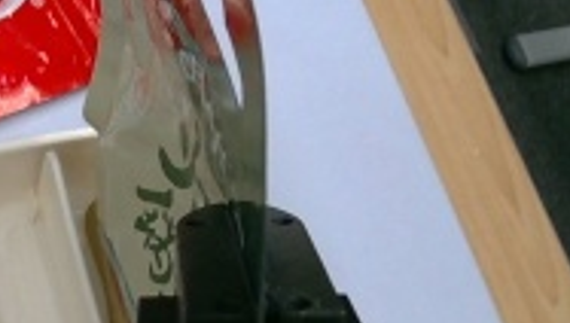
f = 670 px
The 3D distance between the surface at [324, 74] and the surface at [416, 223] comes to 0.081 meters.
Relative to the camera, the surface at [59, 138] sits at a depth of 0.196 meters.
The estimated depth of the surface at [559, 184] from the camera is 1.367 meters.
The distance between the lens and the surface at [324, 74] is 0.319 meters.
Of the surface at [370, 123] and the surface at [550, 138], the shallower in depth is the surface at [370, 123].
